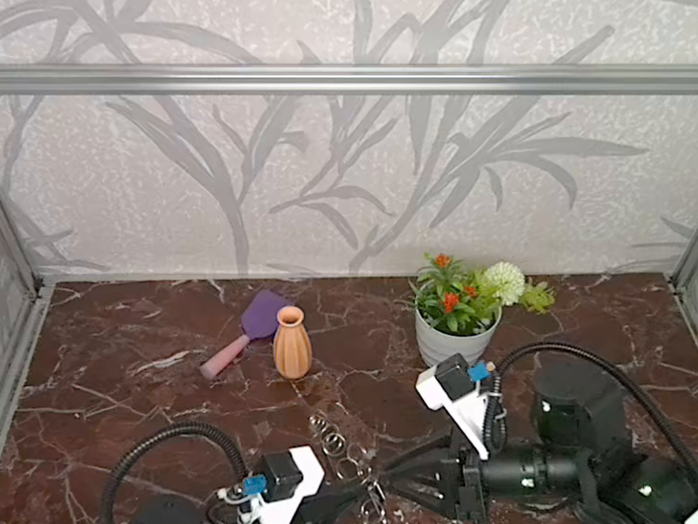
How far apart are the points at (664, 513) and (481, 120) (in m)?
0.69
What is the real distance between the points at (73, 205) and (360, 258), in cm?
50.0
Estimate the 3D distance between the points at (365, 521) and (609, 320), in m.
0.71
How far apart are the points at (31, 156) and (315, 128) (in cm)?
44.6
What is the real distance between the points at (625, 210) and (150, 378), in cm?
84.5
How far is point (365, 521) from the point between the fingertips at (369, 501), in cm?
2.8
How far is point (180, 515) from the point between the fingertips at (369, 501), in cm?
19.2
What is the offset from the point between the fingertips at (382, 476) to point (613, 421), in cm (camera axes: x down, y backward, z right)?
-6.7, 11.4, 17.9
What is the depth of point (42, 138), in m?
1.05
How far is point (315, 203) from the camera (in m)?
1.15
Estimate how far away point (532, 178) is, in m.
1.12
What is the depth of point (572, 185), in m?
1.13
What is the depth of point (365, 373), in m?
1.11
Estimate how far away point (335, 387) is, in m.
1.08
